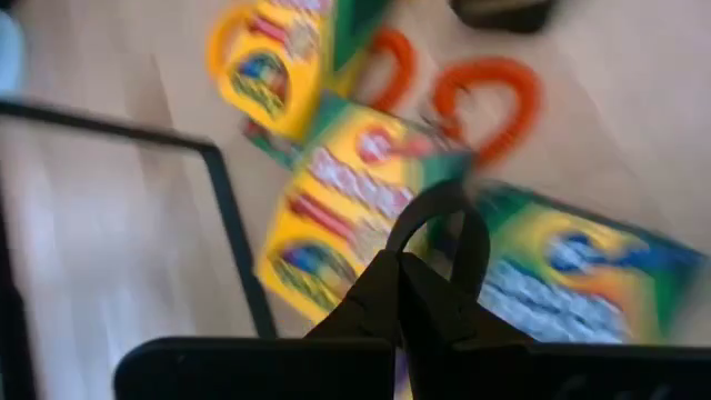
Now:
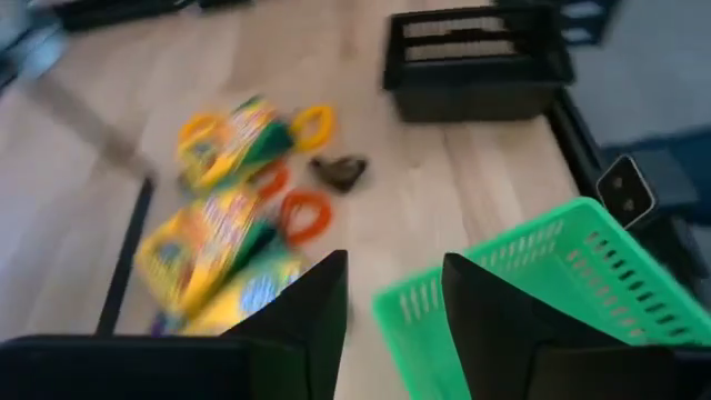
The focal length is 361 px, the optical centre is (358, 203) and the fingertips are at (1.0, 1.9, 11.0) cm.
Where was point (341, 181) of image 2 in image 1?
[521, 8]
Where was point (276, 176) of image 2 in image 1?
[394, 58]
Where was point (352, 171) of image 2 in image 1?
out of view
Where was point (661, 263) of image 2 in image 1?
out of view
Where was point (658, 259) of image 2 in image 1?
out of view
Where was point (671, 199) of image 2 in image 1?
out of view
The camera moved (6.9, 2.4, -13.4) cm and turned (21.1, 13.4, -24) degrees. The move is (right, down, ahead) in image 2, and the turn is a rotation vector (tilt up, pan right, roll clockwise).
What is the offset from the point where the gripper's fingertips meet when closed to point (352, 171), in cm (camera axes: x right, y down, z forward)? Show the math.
Same point in image 1: out of view, so can't triangulate
Depth by eye ≈ 32.5 cm
Right of the camera = (x - centre x) · depth / focal length = (352 - 358) · 32.5 / 361 = -0.5 cm
Down from the camera = (y - centre y) · depth / focal length = (171 - 203) · 32.5 / 361 = -2.9 cm
Offset = (right, down, depth) - fingertips = (-0.5, -2.9, 32.5) - (1.0, 1.9, 11.0) = (-1.5, -4.8, 21.5) cm
Between the fingers? no
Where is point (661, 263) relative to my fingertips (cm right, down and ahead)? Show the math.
Same point in image 1: out of view, so can't triangulate
Depth by eye ≈ 23.1 cm
Right of the camera ≈ 19.7 cm
Down from the camera ≈ 3.9 cm
Offset = (right, down, depth) - fingertips = (19.7, 3.9, 23.1) - (1.0, 1.9, 11.0) = (18.7, 2.0, 12.1) cm
Between the fingers? no
